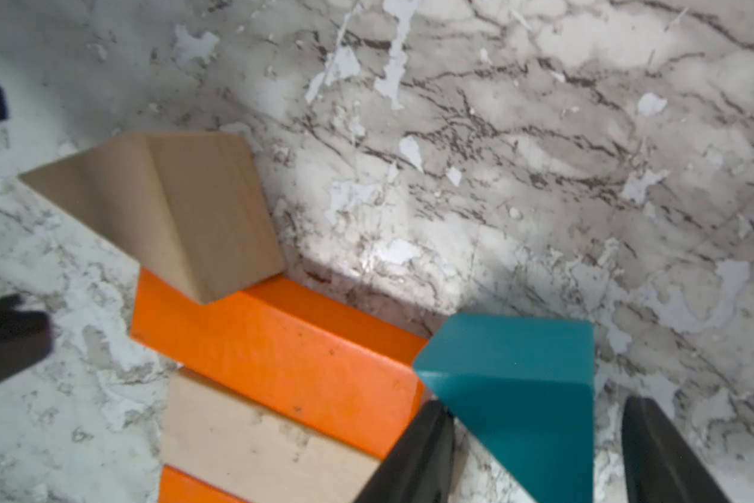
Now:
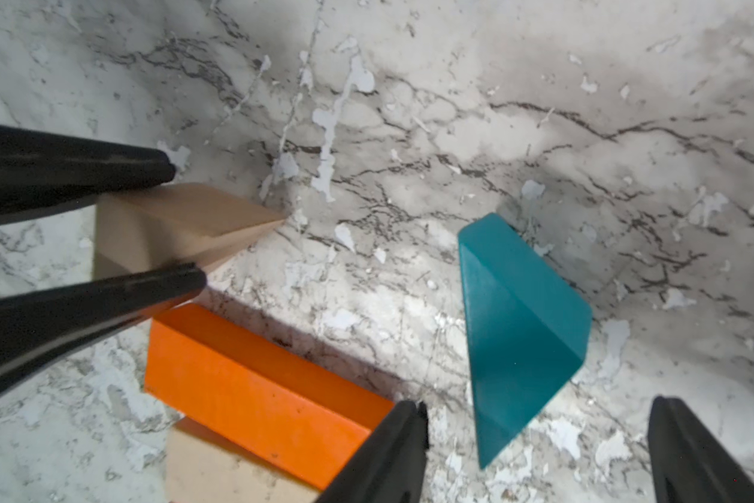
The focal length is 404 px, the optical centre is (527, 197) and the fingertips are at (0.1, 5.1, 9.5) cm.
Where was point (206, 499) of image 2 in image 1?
[215, 461]
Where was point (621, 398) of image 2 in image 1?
[730, 351]
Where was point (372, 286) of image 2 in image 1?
[440, 213]
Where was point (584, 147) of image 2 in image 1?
[720, 56]
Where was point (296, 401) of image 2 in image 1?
[330, 341]
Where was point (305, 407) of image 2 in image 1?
[340, 348]
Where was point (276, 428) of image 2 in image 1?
[302, 377]
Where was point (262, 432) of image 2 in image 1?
[283, 382]
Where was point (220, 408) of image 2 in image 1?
[228, 355]
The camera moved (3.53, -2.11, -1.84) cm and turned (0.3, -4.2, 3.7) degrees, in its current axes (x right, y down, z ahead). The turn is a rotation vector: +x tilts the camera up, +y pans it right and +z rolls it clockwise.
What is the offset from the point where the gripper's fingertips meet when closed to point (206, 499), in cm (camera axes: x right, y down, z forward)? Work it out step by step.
Same point in image 1: (215, 461)
Lens distortion: small
Corrected for the turn = (215, 461) rotated by (-0.3, 4.2, -3.7) degrees = (275, 469)
Parallax in x = 275 − 206 = 69 px
Pixels from centre = 275 − 527 = -252 px
Depth = (focal length × move right − pixels from centre × move ahead) ÷ parallax = (404 × 3.53 − (-252) × (-1.84)) ÷ 69 = (1426.12 − 463.68) ÷ 69 = 962.44 ÷ 69 = 13.9 cm
Right of the camera ≈ -11.1 cm
Down from the camera ≈ 9.7 cm
From the fingertips = (right, down, depth) − fingertips = (-11.1, 9.7, 13.9) − (0.1, 5.1, 9.5) = (-11.2, 4.6, 4.4) cm
If I closed now, would that point be between the fingertips? no
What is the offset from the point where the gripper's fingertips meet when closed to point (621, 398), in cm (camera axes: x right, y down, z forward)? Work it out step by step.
Same point in image 1: (730, 351)
Lens distortion: small
Corrected for the turn = (730, 351) rotated by (-0.3, 4.2, -3.7) degrees = (779, 345)
Parallax in x = 779 − 621 = 158 px
Pixels from centre = 779 − 527 = 252 px
Depth = (focal length × move right − pixels from centre × move ahead) ÷ parallax = (404 × 3.53 − 252 × (-1.84)) ÷ 158 = (1426.12 − (-463.68)) ÷ 158 = 1889.8 ÷ 158 = 12.0 cm
Right of the camera ≈ 2.8 cm
Down from the camera ≈ 5.6 cm
From the fingertips = (right, down, depth) − fingertips = (2.8, 5.6, 12.0) − (0.1, 5.1, 9.5) = (2.7, 0.5, 2.5) cm
If I closed now, would that point be between the fingertips? no
